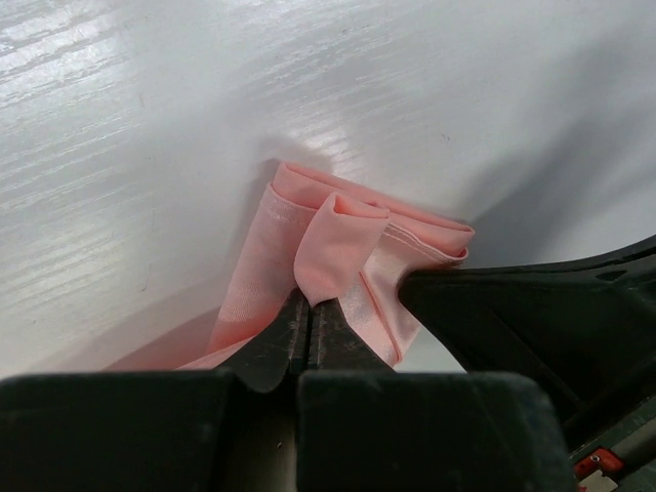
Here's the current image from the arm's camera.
Please compare pixel (311, 224) and pixel (597, 253) and say which is nearer to the camera.

pixel (311, 224)

I'd like the distance from the camera to pixel (269, 214). Report lengths in inches.

5.5

So is pixel (128, 244) further from the camera than 3 in, would you say?

yes

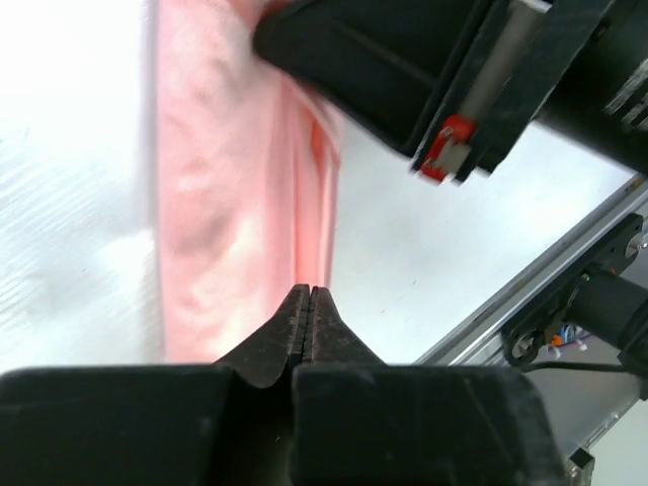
Please compare pixel (393, 120) and pixel (395, 201) and say which is nearer to the camera.

pixel (393, 120)

I'd like the distance from the camera to pixel (584, 201). Report lengths in inches.

13.8

So is pixel (232, 247) further from the camera than 4.7 in, would you say?

yes

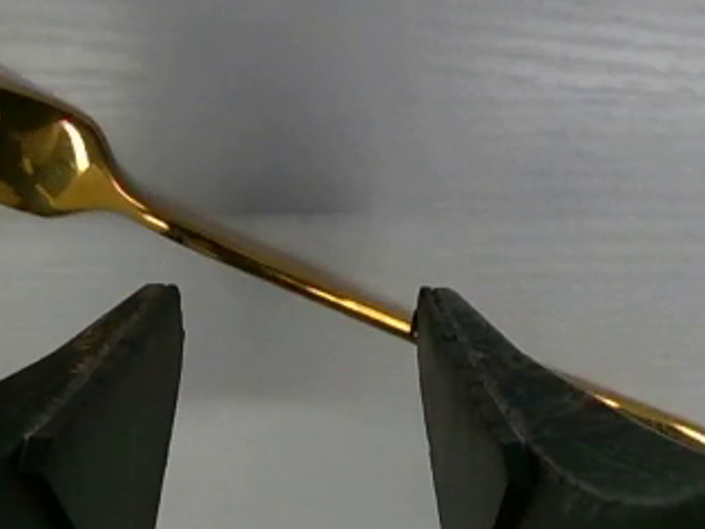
Please compare pixel (699, 311) and pixel (659, 128) and say which is nearer to the camera.

pixel (659, 128)

I'd like the distance from the camera to pixel (324, 72). Report lengths in inches.

5.9

So is pixel (126, 224) further from the camera than 16 in, would you say?

no

